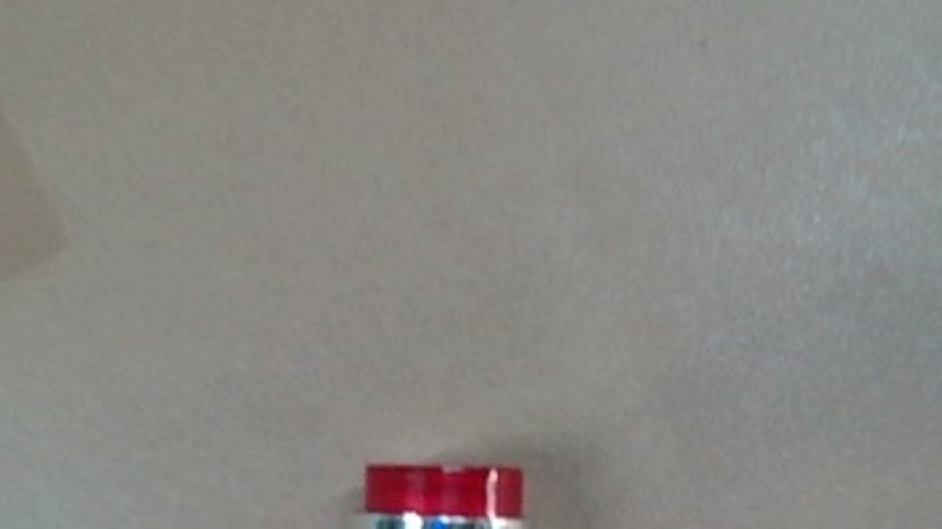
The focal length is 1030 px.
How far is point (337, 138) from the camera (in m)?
0.16
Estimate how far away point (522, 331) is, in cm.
15.9
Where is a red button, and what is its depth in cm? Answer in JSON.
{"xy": [398, 488], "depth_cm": 13.8}
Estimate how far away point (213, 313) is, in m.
0.16
